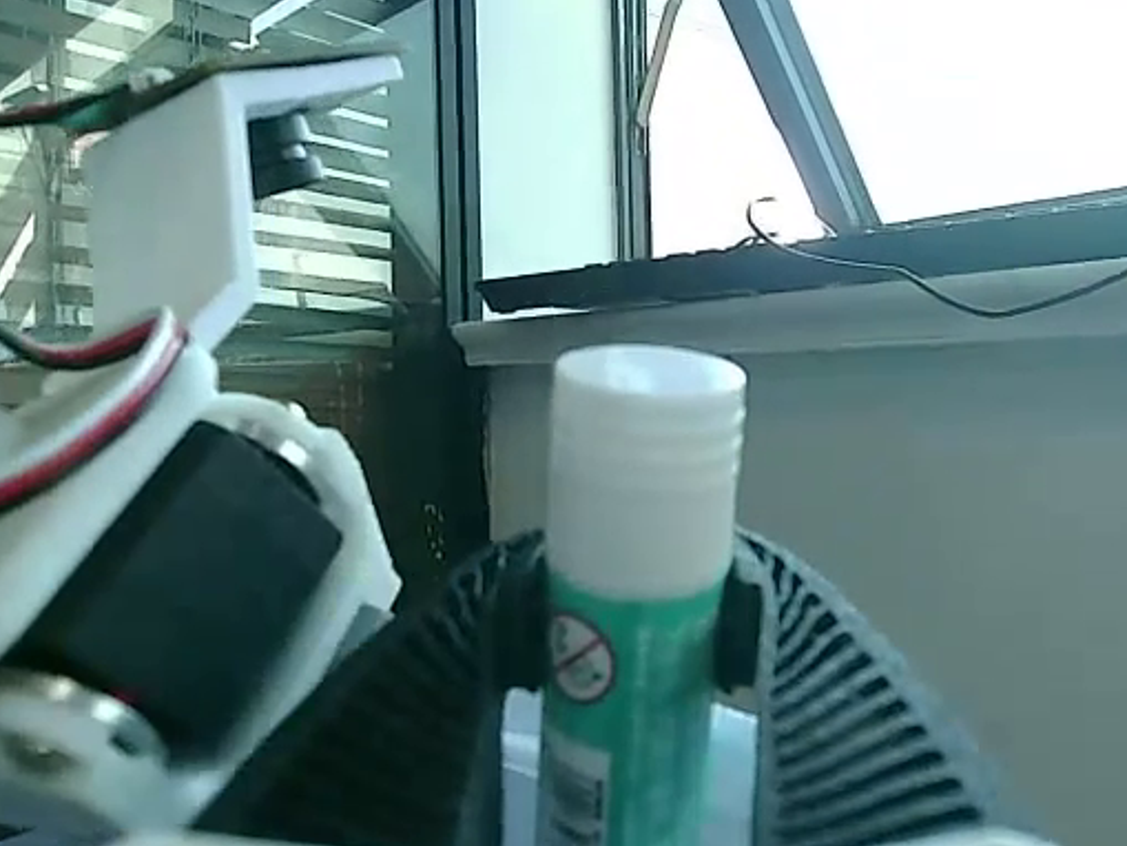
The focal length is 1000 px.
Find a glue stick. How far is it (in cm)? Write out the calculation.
Location: (647, 419)
Edges: (550, 618), (714, 624)
Size in the image = √((714 − 550)² + (624 − 618)²) = 164 px
True size ≈ 1.8 cm
Depth = focal length × true size / size in the image = 1000 × 1.8 / 164 = 11.0 cm
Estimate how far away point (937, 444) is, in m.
0.461
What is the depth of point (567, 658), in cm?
11.3
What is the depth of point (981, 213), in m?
0.906
